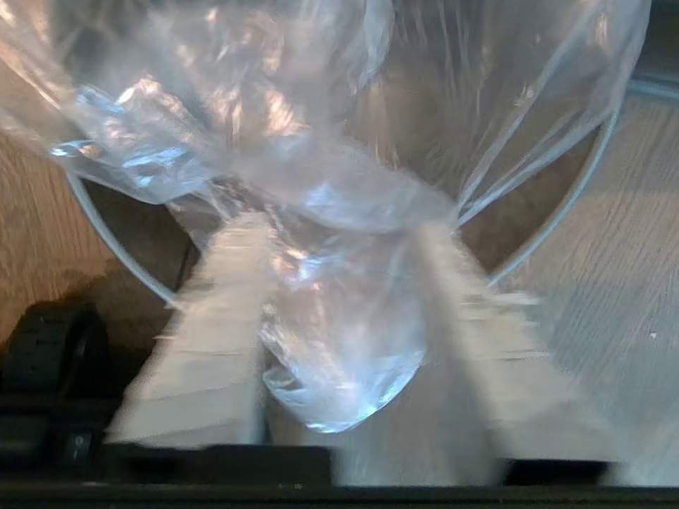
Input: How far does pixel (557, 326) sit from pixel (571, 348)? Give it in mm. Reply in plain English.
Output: About 59 millimeters.
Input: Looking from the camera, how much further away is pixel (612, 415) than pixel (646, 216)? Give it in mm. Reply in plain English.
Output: Something like 241 millimeters.
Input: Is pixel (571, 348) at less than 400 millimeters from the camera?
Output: nope
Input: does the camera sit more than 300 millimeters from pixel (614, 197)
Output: yep
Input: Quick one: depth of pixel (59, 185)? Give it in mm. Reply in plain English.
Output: It's 433 millimeters away.
